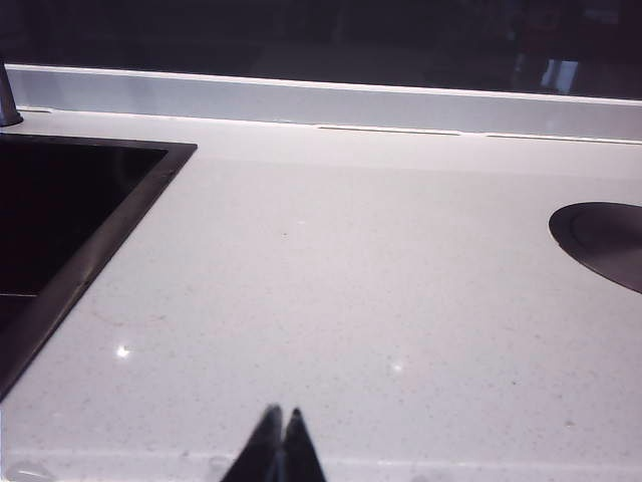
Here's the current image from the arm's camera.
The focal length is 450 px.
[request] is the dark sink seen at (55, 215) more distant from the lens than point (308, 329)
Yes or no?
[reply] yes
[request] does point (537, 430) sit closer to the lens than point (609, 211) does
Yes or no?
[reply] yes
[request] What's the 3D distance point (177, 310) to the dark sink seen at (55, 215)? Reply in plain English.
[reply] 173 millimetres
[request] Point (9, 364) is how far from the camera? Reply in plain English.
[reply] 228 millimetres or so.
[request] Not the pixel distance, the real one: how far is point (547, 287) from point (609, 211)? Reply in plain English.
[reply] Looks like 170 millimetres.
